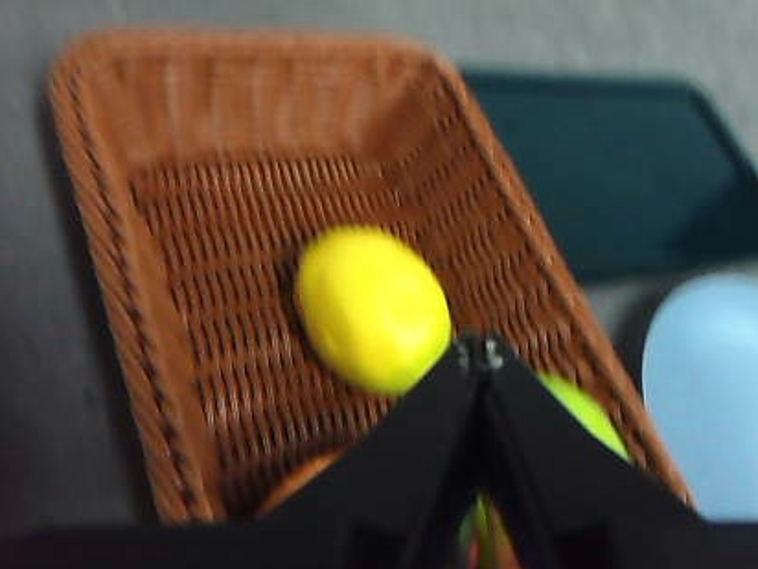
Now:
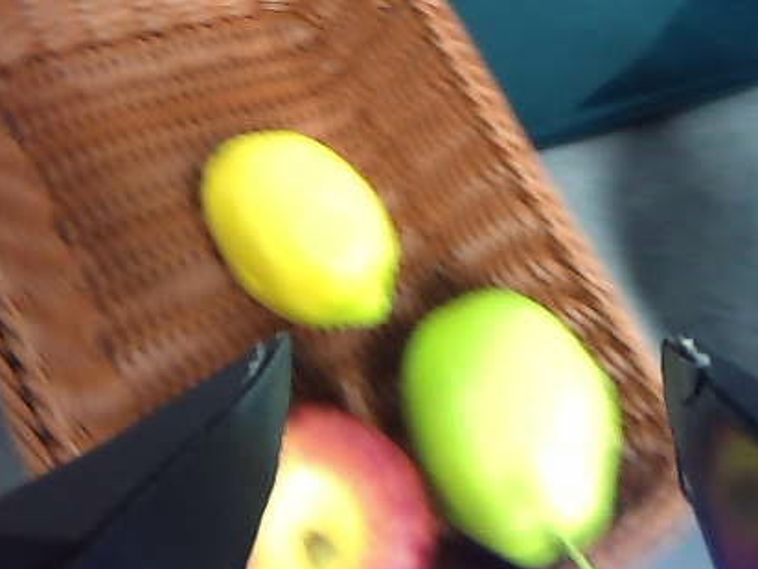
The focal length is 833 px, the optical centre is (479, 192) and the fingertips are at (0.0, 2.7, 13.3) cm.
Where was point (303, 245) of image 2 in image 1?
[383, 315]
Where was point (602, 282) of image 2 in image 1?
[627, 383]
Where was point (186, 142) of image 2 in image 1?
[279, 239]
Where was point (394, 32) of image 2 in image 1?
[458, 173]
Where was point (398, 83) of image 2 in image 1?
[458, 212]
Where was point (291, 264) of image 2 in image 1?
[370, 333]
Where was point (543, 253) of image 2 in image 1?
[577, 355]
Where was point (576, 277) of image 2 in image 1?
[604, 379]
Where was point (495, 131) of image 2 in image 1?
[541, 255]
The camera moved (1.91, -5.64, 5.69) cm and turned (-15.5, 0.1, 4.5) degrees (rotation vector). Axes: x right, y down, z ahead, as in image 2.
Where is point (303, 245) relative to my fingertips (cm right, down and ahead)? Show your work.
Match in image 1: (383, 315)
Lens distortion: small
Corrected for the turn = (383, 315) rotated by (15.5, -0.1, -4.5) degrees = (383, 96)
Shift in y = 96 - 245 = -149 px
Pixels from centre = 96 - 192 = -96 px
Depth = (focal length * move down - pixels from centre * move ahead) / shift = (833 * (-5.64) - (-96) * 5.69) / (-149) = (-4698.12 - (-546.24)) / (-149) = -4151.88 / (-149) = 27.9 cm
Right of the camera = (x - centre x) * depth / focal length = (303 - 479) * 27.9 / 833 = -5.9 cm
Down from the camera = (y - centre y) * depth / focal length = (245 - 192) * 27.9 / 833 = 1.8 cm
Offset = (right, down, depth) - fingertips = (-5.9, 1.8, 27.9) - (0.0, 2.7, 13.3) = (-5.9, -0.9, 14.6) cm
Would closing now pinch that exact spot? no
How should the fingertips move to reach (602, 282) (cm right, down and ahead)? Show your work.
Match in image 1: (627, 383)
Lens distortion: small
Corrected for the turn = (627, 383) rotated by (15.5, -0.1, -4.5) degrees = (628, 143)
Shift in y = 143 - 282 = -139 px
Pixels from centre = 143 - 192 = -49 px
Depth = (focal length * move down - pixels from centre * move ahead) / shift = (833 * (-5.64) - (-49) * 5.69) / (-139) = (-4698.12 - (-278.81)) / (-139) = -4419.31 / (-139) = 31.8 cm
Right of the camera = (x - centre x) * depth / focal length = (602 - 479) * 31.8 / 833 = 4.7 cm
Down from the camera = (y - centre y) * depth / focal length = (282 - 192) * 31.8 / 833 = 3.4 cm
Offset = (right, down, depth) - fingertips = (4.7, 3.4, 31.8) - (0.0, 2.7, 13.3) = (4.7, 0.7, 18.5) cm
Would closing now pinch that exact spot? no
